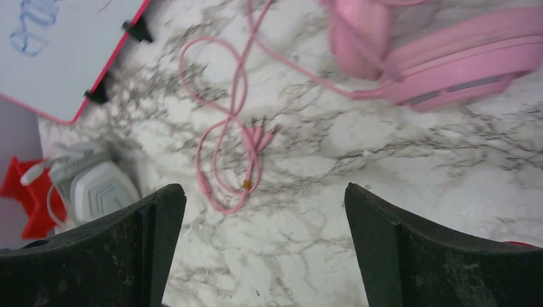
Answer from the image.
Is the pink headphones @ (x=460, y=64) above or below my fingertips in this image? above
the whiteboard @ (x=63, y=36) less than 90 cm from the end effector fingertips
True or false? true
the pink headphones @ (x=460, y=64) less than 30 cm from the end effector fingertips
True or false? true
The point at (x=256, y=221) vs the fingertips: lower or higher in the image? lower
